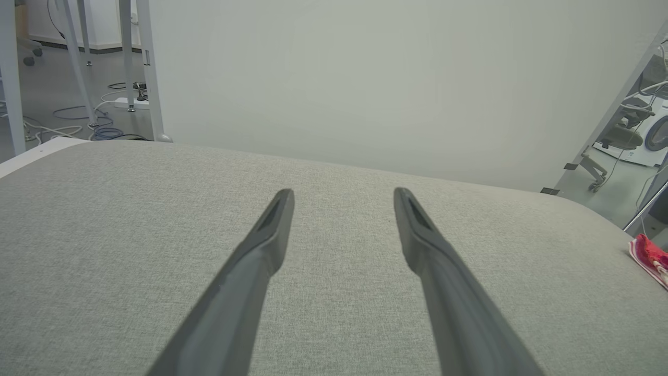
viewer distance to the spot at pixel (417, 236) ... 8 cm
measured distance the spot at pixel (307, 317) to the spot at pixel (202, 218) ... 16 cm
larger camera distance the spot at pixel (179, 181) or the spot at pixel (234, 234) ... The spot at pixel (179, 181)
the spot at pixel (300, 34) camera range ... 57 cm
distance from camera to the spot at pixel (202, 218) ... 28 cm
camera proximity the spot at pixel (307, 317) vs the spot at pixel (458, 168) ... The spot at pixel (307, 317)
